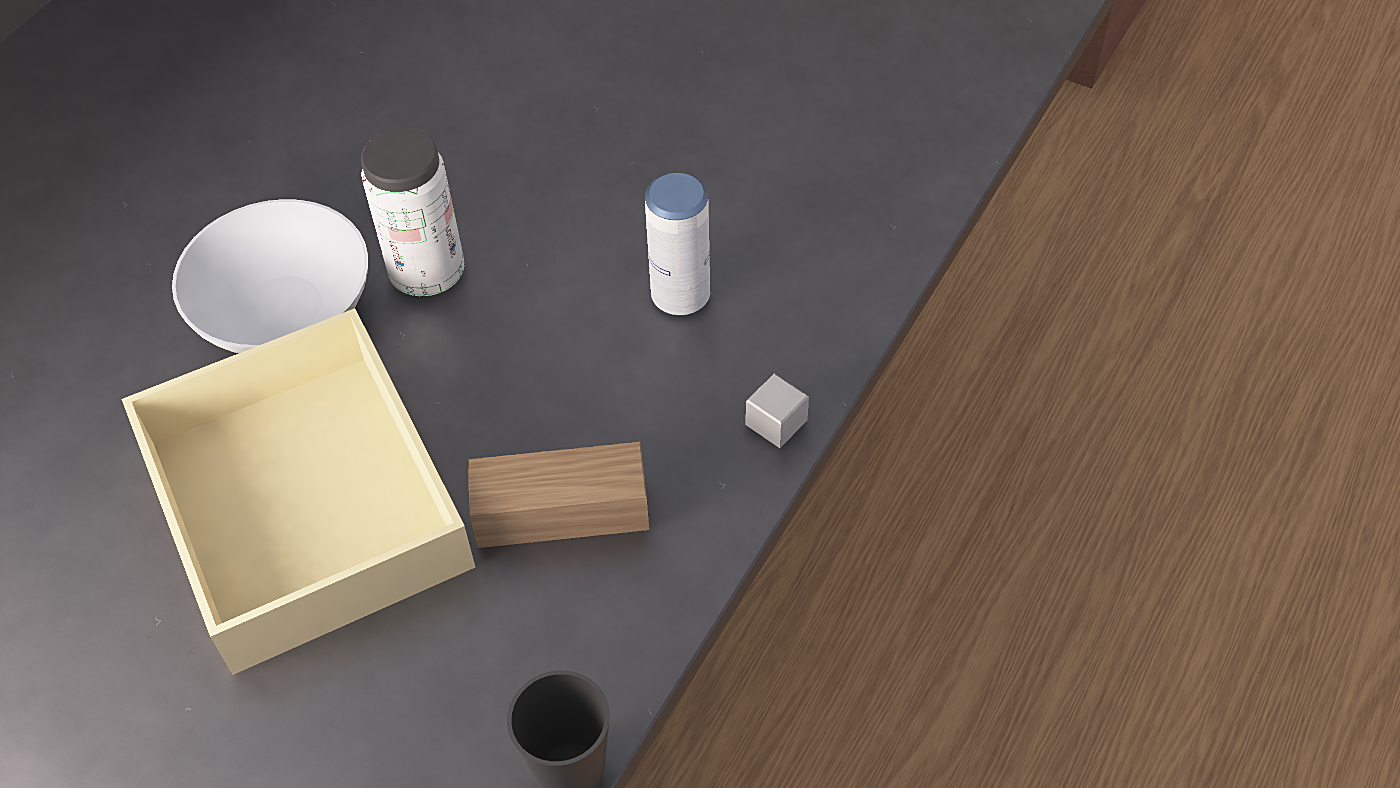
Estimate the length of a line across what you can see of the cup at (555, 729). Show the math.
Real size ≈ 7.3 cm
Opposite edges: (508, 729), (608, 729)
Size in pixels = 608 − 508 = 100 px
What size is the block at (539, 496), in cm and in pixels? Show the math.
Real size ≈ 13.7 cm
Opposite edges: (469, 503), (644, 486)
Size in pixels = √((644 − 469)² + (503 − 486)²) = 176 px
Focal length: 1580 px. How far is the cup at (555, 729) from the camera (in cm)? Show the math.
Depth = focal length × real size / size in pixels = 1580 × 7.3 / 100 = 115.3 cm
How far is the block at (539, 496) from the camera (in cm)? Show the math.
Depth = focal length × real size / size in pixels = 1580 × 13.7 / 176 = 123.0 cm
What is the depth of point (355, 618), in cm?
123.3
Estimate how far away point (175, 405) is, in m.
1.312
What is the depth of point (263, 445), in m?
1.330
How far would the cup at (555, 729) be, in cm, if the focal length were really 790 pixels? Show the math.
Depth = focal length × real size / size in pixels = 790 × 7.3 / 100 = 57.7 cm
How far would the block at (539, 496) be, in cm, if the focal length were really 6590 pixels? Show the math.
Depth = focal length × real size / size in pixels = 6590 × 13.7 / 176 = 513.0 cm
